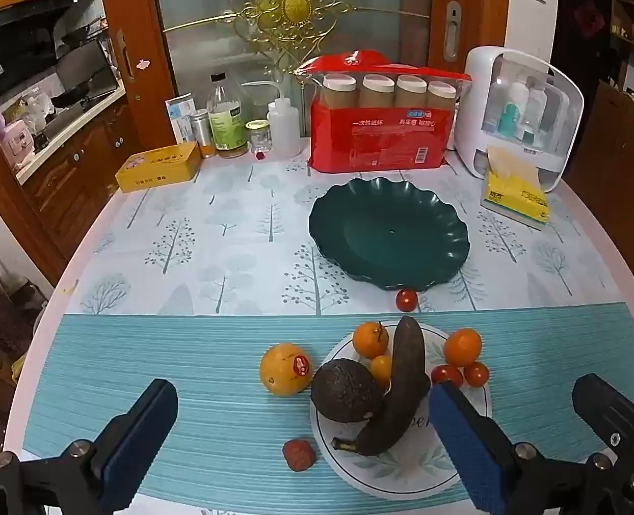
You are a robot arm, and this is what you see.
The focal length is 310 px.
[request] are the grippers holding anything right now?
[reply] it doesn't look like either gripper is holding anything.
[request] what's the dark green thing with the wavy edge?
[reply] it's an empty oval plate or tray with a scalloped rim.
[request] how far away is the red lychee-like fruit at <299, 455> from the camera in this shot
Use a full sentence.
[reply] From the lens, the red lychee-like fruit at <299, 455> is about 23.7 cm away.
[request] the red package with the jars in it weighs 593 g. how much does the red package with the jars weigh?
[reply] it weighs 593 g.
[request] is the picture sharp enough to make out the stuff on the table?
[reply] yes, fairly clear
